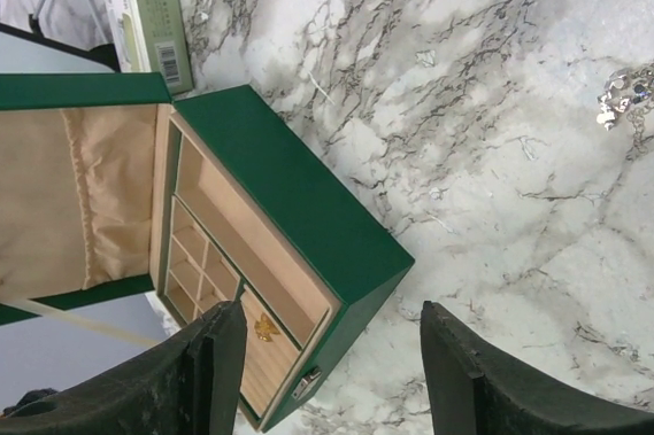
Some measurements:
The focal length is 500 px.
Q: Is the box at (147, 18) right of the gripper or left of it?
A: Left
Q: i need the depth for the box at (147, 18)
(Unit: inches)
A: 13.9 inches
